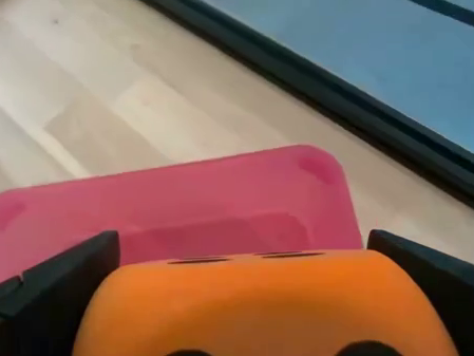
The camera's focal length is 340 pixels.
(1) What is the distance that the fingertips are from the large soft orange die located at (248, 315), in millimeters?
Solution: approx. 47 mm
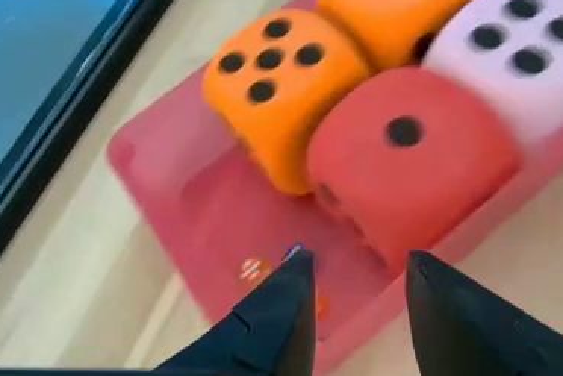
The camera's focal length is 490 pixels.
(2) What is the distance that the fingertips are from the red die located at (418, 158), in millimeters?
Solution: approx. 130 mm
